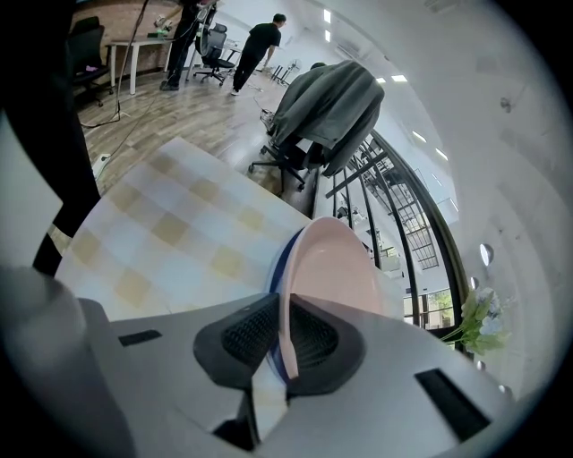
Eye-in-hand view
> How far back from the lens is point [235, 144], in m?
about 1.293 metres
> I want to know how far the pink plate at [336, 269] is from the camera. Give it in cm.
about 19.7 centimetres
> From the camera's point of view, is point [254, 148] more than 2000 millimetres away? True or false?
false
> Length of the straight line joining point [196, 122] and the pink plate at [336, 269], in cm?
about 192.4 centimetres
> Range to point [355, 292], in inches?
about 7.8 inches
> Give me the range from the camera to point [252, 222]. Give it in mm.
about 176 millimetres
